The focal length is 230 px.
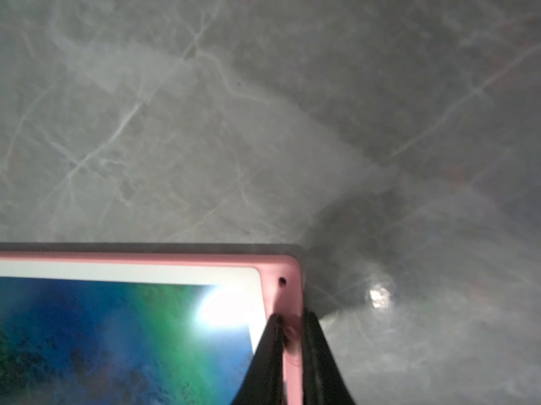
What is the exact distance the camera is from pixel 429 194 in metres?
0.075

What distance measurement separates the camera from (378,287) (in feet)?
0.291

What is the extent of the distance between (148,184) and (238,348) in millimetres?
78

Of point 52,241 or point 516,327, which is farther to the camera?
point 52,241

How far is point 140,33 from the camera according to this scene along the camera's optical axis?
0.077m

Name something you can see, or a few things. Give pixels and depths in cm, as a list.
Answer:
- pink stylus (293,354): 9.9 cm

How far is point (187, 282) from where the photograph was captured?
0.098 m

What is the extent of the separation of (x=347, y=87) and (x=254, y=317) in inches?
3.53

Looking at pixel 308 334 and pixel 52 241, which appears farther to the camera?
pixel 52 241

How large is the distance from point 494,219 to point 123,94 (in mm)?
135

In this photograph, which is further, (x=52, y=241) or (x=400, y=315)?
(x=52, y=241)

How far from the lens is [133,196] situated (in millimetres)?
96

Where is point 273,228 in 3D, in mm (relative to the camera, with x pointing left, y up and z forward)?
(-1, -9, 89)

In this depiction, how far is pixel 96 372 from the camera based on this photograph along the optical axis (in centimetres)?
12.9

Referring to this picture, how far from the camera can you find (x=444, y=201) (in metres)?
0.075

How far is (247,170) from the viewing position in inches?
3.31

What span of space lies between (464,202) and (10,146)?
17.7cm

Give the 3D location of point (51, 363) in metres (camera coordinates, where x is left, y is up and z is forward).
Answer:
(0.124, -0.085, 0.134)
